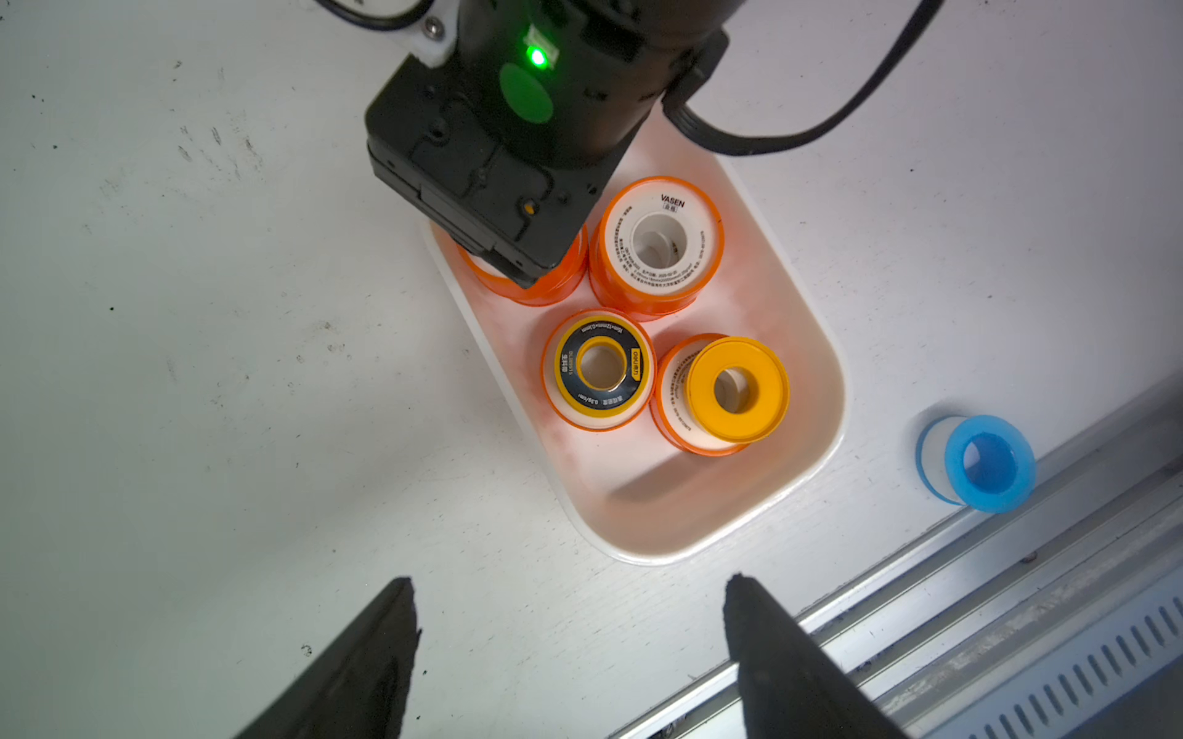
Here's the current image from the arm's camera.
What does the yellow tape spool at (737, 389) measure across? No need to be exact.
About 2 inches.

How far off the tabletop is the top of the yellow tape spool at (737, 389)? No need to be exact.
About 2 inches.

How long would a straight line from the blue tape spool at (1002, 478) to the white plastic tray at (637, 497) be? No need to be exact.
About 9 inches.

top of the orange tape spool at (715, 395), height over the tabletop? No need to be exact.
About 2 inches.

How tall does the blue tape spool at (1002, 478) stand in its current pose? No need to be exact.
About 1 inch.

